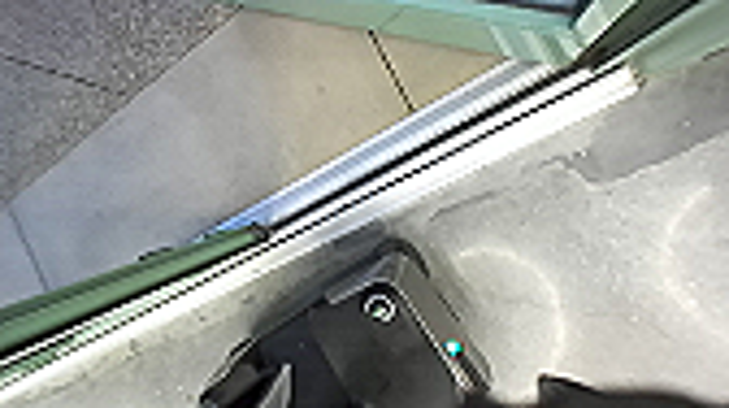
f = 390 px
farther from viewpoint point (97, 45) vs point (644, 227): Point (97, 45).
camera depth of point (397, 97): 38 inches.
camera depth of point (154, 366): 59 inches.
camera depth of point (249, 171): 45 inches.
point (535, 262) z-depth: 37 inches.
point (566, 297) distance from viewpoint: 37 inches.
